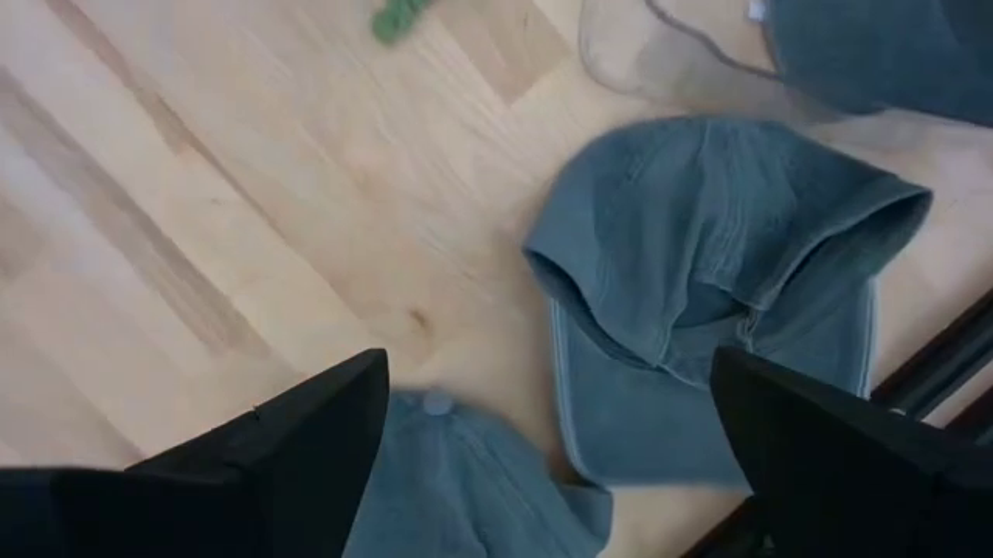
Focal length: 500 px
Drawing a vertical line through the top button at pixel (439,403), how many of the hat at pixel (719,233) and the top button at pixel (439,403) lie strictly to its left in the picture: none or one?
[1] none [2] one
1
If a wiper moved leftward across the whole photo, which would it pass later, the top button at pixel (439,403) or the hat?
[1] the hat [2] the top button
2
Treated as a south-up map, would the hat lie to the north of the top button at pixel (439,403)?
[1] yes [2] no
2
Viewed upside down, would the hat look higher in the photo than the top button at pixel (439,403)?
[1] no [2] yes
1
